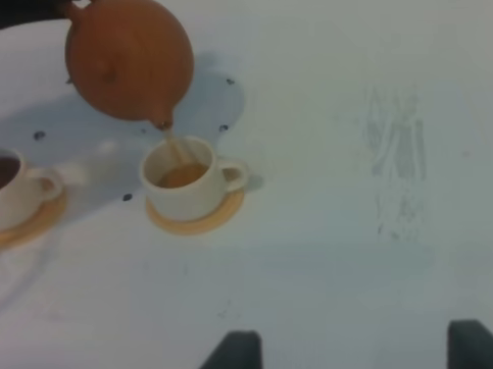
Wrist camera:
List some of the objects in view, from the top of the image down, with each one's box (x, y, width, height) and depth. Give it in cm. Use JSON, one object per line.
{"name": "white cup", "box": [140, 137, 109, 84], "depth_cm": 42.7}
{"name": "round wooden coaster", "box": [146, 170, 99, 65], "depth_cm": 45.7}

